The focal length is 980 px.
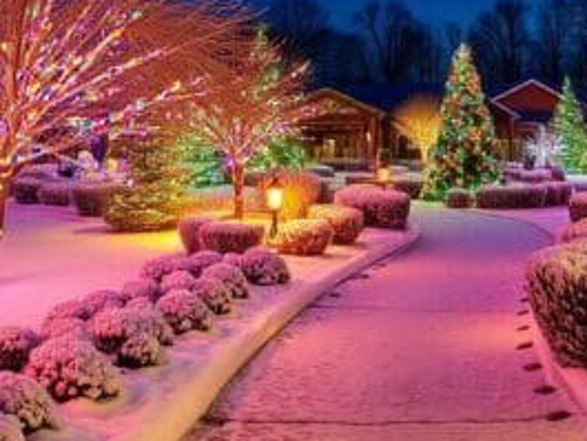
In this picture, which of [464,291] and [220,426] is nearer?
[220,426]

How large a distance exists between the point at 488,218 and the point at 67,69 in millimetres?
16960

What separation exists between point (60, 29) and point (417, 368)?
7.81m

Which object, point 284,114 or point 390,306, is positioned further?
point 284,114

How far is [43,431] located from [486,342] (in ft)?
16.6

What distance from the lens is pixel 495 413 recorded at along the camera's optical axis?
738 cm

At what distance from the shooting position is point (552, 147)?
5008cm

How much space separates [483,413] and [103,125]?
339 inches

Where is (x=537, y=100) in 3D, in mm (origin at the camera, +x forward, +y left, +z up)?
(58787, -14977, 7334)

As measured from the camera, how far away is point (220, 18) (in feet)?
58.6

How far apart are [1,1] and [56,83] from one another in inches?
55.7

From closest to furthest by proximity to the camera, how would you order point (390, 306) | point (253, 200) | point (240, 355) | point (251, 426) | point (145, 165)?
point (251, 426), point (240, 355), point (390, 306), point (145, 165), point (253, 200)

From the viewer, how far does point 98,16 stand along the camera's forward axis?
1462 centimetres

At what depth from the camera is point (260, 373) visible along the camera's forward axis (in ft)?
29.2

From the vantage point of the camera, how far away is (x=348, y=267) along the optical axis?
1575 cm

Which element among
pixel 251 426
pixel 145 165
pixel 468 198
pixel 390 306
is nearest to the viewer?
pixel 251 426

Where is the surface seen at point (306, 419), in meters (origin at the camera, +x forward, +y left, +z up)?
(7.35, -0.11, -1.45)

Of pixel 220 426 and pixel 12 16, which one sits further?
pixel 12 16

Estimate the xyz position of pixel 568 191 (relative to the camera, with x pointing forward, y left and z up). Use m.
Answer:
(31.81, -9.11, 0.95)

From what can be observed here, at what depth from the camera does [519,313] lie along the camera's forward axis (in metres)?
11.7

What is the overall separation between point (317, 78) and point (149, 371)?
207 feet

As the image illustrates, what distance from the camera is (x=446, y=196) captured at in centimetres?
3405

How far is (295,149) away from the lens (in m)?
40.2
